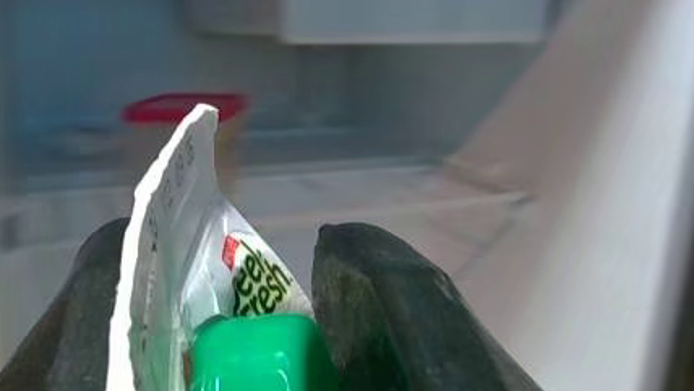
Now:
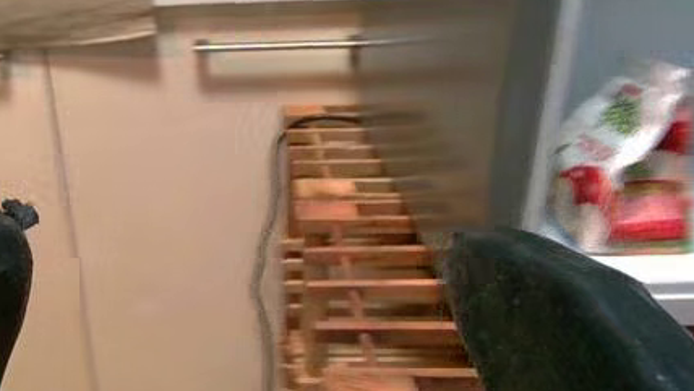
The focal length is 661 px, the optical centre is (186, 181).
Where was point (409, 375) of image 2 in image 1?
out of view
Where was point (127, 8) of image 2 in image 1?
out of view
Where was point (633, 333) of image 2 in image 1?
on the gripper
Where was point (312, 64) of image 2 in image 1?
out of view
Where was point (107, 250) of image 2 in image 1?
out of view
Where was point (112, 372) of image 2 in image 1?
out of view
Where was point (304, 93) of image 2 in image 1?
out of view
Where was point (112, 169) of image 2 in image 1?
out of view
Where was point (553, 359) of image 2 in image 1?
on the gripper
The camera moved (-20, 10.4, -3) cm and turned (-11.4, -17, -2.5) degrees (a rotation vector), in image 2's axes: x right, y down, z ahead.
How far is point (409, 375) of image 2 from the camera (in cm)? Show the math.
Match in image 1: out of view, so can't triangulate
Depth by eye: about 39.4 cm
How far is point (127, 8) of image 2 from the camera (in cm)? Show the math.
Match in image 1: out of view, so can't triangulate
Depth by eye: about 76.1 cm
